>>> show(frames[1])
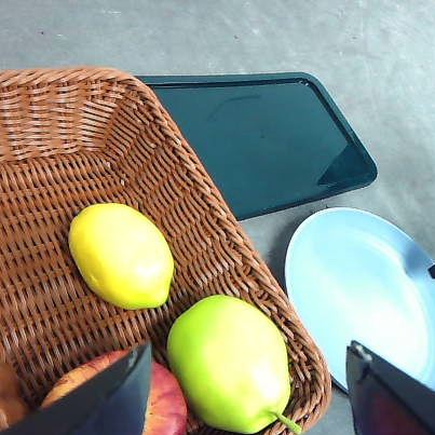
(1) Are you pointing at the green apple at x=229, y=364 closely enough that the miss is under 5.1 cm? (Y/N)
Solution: N.
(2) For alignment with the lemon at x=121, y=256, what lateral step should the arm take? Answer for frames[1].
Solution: 8 cm left.
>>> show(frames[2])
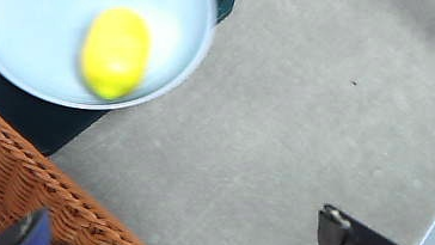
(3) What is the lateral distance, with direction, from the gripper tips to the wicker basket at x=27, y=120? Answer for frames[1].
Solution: 16 cm left.
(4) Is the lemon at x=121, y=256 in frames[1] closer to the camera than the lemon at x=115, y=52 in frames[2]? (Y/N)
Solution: Y.
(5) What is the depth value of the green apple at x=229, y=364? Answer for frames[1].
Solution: 27 cm.
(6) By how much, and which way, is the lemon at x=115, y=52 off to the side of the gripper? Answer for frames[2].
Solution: 6 cm left.
